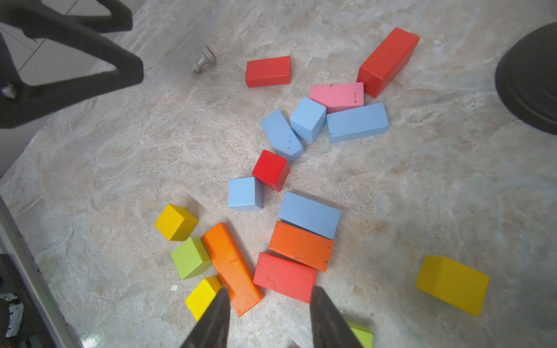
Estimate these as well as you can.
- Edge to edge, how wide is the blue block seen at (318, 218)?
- 2.9 centimeters
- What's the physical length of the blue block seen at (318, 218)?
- 6.1 centimeters
